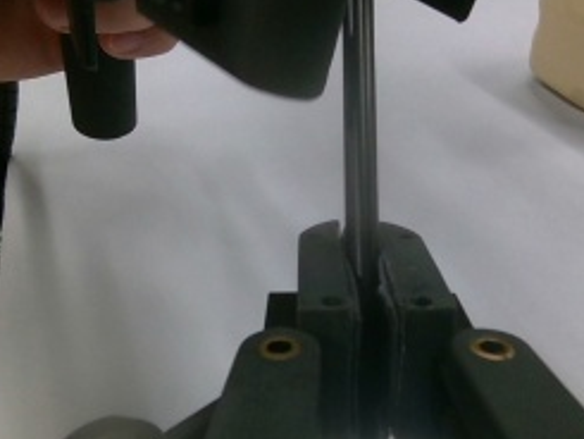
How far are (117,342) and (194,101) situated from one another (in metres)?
0.183

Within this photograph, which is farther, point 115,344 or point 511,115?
point 511,115

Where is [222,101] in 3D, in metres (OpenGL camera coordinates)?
(-0.044, 0.075, -0.334)

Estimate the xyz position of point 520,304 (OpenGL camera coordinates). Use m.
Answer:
(0.087, -0.032, -0.192)

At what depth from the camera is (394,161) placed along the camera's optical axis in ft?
0.873

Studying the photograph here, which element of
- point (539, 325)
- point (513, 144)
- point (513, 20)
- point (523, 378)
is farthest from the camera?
point (513, 20)

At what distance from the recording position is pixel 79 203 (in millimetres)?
274

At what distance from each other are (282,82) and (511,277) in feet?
0.505

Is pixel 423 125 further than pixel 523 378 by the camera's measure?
Yes

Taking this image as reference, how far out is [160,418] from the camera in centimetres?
17.8

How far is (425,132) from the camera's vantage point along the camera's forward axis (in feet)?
0.922

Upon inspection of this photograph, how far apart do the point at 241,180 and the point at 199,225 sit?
0.119 feet

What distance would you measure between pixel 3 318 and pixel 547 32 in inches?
11.82

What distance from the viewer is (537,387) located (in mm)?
60

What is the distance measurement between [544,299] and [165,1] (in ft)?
0.557

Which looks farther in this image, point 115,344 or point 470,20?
point 470,20

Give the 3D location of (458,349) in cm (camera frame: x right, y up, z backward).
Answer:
(2.3, -1.8, -6.9)

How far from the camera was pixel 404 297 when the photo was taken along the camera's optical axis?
7.7cm

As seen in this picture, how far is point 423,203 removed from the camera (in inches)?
9.41

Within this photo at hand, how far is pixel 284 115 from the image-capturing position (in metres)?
0.311

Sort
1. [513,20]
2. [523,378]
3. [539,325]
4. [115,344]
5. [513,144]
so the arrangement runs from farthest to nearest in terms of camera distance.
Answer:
[513,20] → [513,144] → [115,344] → [539,325] → [523,378]

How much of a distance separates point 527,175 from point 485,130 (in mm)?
42

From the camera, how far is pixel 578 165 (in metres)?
0.245
